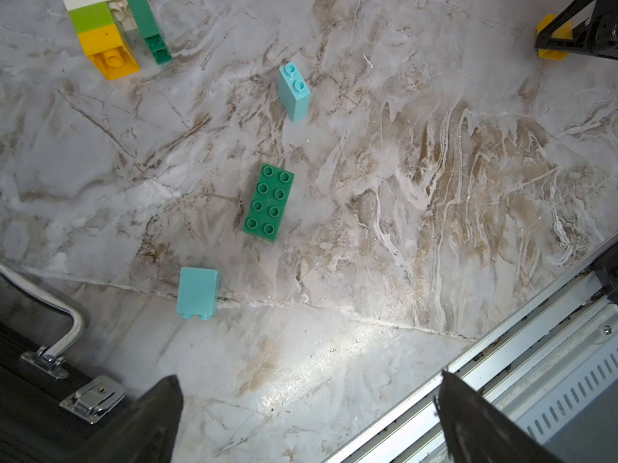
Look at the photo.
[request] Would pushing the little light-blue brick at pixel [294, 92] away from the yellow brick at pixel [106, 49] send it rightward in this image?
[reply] yes
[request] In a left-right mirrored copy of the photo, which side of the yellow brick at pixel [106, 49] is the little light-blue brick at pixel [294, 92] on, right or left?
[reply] left
